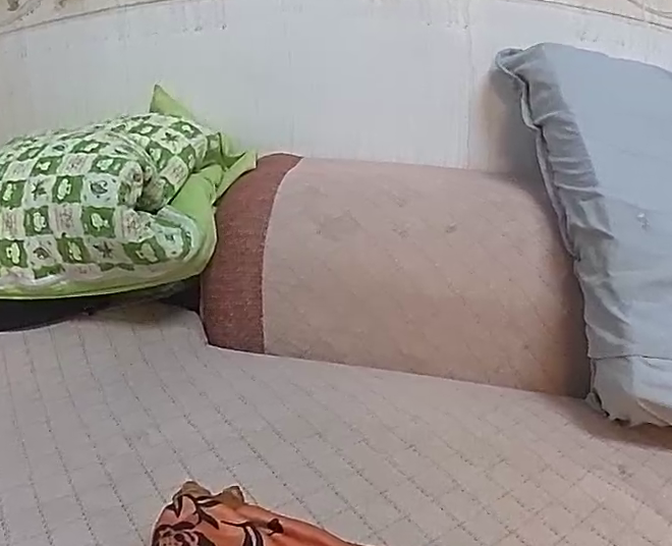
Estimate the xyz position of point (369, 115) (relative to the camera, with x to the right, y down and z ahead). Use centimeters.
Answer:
(6.4, -26.6, 103.5)

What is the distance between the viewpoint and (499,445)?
23.81 inches

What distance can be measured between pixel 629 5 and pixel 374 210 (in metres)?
0.600

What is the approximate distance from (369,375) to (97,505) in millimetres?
373

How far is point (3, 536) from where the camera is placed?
409mm

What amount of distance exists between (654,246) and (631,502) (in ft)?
0.912

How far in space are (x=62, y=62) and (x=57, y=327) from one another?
595 mm

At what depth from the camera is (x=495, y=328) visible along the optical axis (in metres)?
0.753

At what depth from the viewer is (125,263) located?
0.706 metres

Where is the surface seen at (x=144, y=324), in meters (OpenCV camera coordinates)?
(-0.261, 0.067, 0.828)

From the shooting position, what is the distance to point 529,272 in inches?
29.76

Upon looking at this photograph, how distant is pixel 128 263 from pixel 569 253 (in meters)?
0.530

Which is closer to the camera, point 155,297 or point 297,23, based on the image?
point 155,297

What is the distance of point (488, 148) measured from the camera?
101.5 cm

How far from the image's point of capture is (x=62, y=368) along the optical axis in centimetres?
69.1

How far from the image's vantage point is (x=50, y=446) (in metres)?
0.536

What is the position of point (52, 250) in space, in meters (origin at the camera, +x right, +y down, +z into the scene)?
(-0.338, -0.040, 0.710)

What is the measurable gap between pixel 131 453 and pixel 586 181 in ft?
1.934

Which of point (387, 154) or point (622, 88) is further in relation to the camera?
point (387, 154)

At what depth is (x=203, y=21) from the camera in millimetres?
1030

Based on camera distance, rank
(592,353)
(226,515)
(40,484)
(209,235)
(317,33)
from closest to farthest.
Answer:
(226,515)
(40,484)
(592,353)
(209,235)
(317,33)

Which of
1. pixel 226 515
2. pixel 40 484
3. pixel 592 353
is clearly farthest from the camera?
pixel 592 353

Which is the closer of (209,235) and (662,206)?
(662,206)
